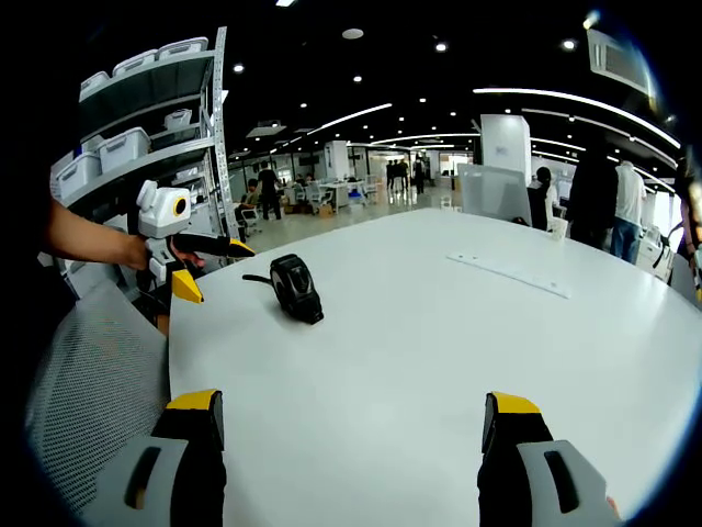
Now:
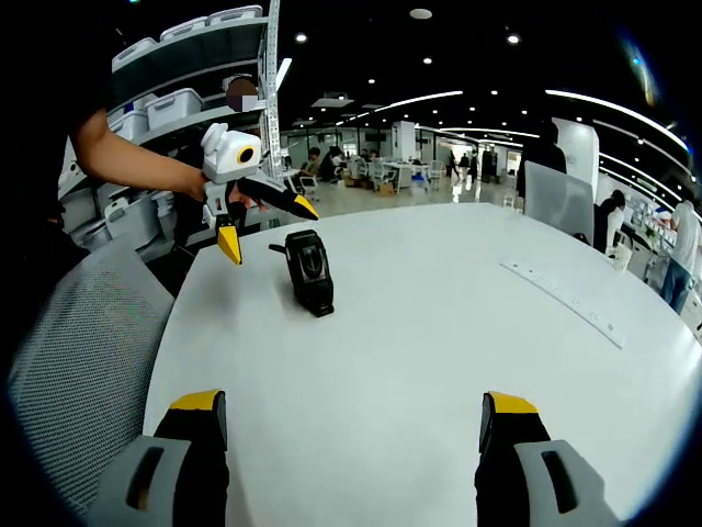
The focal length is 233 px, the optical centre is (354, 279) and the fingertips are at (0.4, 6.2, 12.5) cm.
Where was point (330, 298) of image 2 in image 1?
[319, 306]
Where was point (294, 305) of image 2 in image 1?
[286, 319]
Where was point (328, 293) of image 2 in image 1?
[316, 303]
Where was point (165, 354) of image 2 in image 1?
[174, 384]
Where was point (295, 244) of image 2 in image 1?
[282, 267]
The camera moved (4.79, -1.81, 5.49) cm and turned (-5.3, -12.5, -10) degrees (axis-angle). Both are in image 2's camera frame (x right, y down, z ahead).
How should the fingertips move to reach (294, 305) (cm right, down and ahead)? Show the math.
In image 1: (286, 319)
Lens distortion: small
Without the rotation = (286, 319) rotated by (5.3, 12.5, 10) degrees = (335, 289)
Disparity in x = 335 - 294 = 41 px
Pixels from centre = 335 - 354 = -19 px
Depth = (focal length * move right - pixels from centre * move ahead) / disparity = (233 * 4.79 - (-19) * 5.49) / 41 = (1116.07 - (-104.31)) / 41 = 1220.38 / 41 = 29.8 cm
Right of the camera ~ -7.9 cm
Down from the camera ~ 3.5 cm
From the fingertips = (right, down, depth) - fingertips = (-7.9, 3.5, 29.8) - (0.4, 6.2, 12.5) = (-8.3, -2.7, 17.3) cm
Between the fingers? no
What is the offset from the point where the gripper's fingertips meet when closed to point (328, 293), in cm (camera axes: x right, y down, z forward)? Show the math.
In image 1: (316, 303)
Lens distortion: small
Without the rotation = (316, 303) rotated by (5.3, 12.5, 10) degrees = (365, 279)
Disparity in x = 365 - 328 = 37 px
Pixels from centre = 365 - 354 = 11 px
Depth = (focal length * move right - pixels from centre * move ahead) / disparity = (233 * 4.79 - 11 * 5.49) / 37 = (1116.07 - 60.39) / 37 = 1055.68 / 37 = 28.5 cm
Right of the camera = (x - centre x) * depth / focal length = (328 - 354) * 28.5 / 233 = -3.2 cm
Down from the camera = (y - centre y) * depth / focal length = (293 - 279) * 28.5 / 233 = 1.7 cm
From the fingertips = (right, down, depth) - fingertips = (-3.2, 1.7, 28.5) - (0.4, 6.2, 12.5) = (-3.6, -4.5, 16.0) cm
Between the fingers? no
